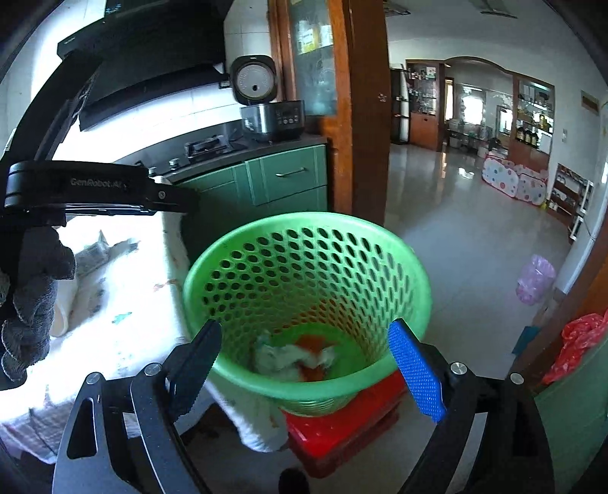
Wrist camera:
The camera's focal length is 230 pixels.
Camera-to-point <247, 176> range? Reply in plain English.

Roughly 35.6 in.

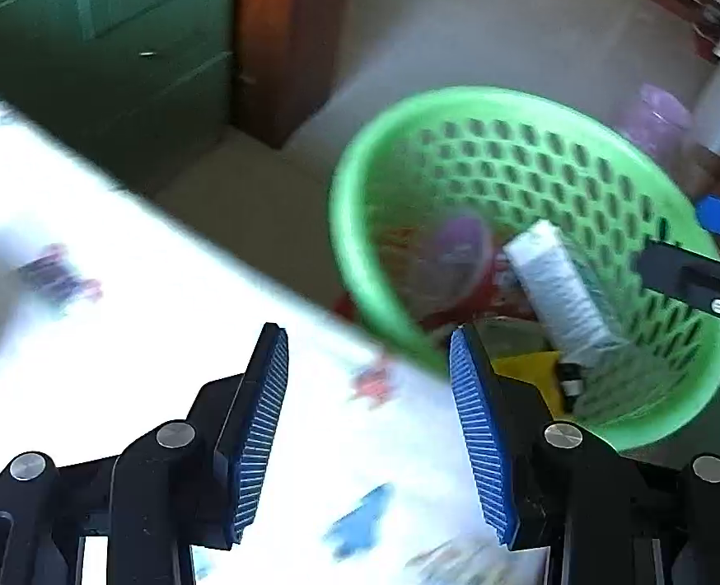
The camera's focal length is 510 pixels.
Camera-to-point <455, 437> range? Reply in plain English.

Roughly 7.4 in.

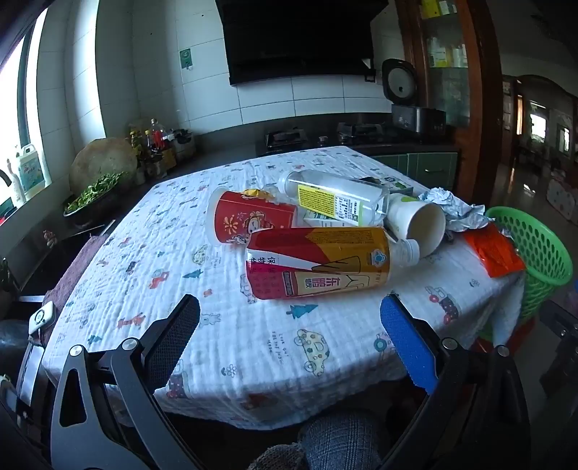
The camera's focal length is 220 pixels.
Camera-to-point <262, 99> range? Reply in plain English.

Roughly 45.6 in.

